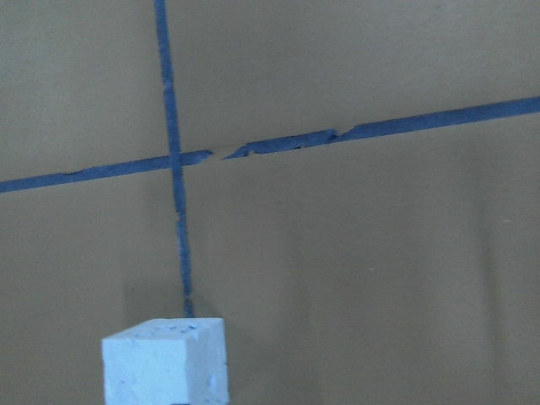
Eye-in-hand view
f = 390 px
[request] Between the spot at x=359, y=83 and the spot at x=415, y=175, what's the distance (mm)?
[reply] Approximately 75 millimeters.
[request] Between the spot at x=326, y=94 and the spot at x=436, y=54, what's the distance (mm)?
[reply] Approximately 76 millimeters.
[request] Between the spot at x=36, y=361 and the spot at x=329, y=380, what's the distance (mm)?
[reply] Approximately 251 millimeters.
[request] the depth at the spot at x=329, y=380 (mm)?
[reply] Approximately 268 millimeters.
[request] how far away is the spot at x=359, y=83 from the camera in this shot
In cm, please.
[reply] Approximately 27.0 centimeters.
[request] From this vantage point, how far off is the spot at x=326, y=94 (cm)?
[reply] Approximately 27.6 centimeters.
